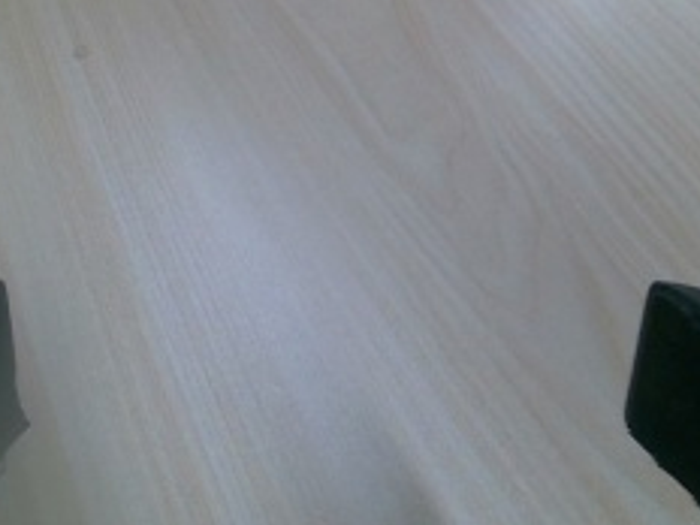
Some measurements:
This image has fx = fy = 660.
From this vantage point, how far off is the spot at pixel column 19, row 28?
21.9 centimetres

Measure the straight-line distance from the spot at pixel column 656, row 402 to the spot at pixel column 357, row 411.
8.7 centimetres

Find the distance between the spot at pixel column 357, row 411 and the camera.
16.9 centimetres

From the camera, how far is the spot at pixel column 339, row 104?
21.8 centimetres

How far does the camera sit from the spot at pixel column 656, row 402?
9.4 centimetres

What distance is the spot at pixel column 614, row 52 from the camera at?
24.3 centimetres

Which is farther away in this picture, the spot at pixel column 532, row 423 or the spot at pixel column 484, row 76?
The spot at pixel column 484, row 76

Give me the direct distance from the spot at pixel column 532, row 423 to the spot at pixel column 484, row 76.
11.9 centimetres

